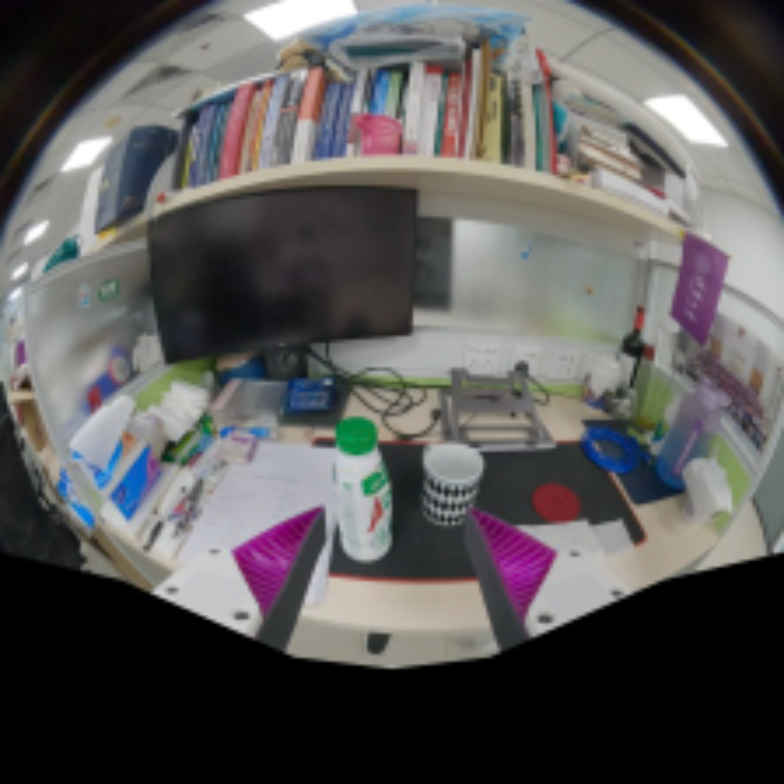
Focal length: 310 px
**Question:** With the gripper opened to 10 cm, will the white bottle fit between the fingers?
(a) No
(b) Yes
**Answer:** (b) Yes

**Question:** Which object lies further away from the lens, the dark monitor or the desk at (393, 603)?
(a) the dark monitor
(b) the desk
**Answer:** (a) the dark monitor

**Question:** Depth to the white bottle, please.
(a) 15 cm
(b) 8 cm
(c) 29 cm
**Answer:** (c) 29 cm

**Question:** What distance is the black-and-white patterned cup from the camera at?
(a) 7 cm
(b) 21 cm
(c) 12 cm
(d) 37 cm
**Answer:** (d) 37 cm

